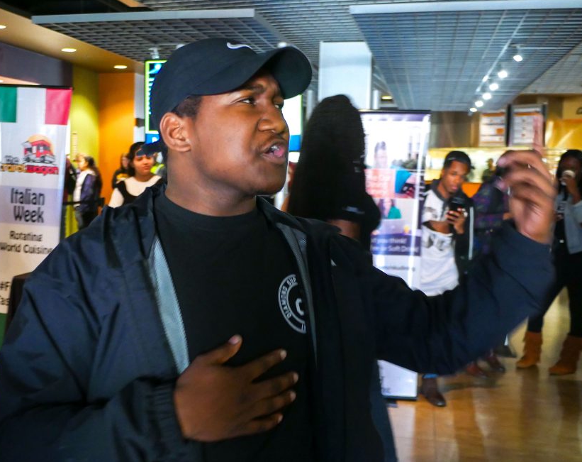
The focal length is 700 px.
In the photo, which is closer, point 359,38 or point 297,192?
point 297,192

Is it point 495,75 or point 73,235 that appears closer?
point 73,235

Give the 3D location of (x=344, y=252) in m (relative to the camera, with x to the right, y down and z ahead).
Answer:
(0.11, 0.04, 1.45)

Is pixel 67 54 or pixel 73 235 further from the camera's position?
pixel 67 54

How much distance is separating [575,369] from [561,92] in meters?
12.0

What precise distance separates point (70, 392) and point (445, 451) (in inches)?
134

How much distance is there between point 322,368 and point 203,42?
64cm

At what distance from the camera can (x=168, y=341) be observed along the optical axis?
1.13 metres

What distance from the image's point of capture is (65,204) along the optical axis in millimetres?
5792

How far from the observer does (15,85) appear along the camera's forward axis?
568cm

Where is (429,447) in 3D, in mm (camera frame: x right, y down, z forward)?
(830, 1292, 4157)

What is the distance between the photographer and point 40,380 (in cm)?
110

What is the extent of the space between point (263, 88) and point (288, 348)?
489 mm

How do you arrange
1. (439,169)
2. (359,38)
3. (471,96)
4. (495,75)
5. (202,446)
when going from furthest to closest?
(439,169)
(471,96)
(495,75)
(359,38)
(202,446)

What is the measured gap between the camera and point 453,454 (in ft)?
13.3

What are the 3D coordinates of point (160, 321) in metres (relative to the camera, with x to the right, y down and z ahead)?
(-0.21, 0.15, 1.13)

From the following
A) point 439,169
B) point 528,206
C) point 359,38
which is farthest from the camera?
point 439,169

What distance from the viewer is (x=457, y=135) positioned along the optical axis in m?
21.9

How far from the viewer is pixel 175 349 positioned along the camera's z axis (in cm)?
113

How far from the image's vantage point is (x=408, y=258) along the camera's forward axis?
5000 millimetres

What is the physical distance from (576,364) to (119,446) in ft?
18.5

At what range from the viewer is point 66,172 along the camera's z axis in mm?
5969

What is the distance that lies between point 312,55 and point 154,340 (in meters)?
6.88
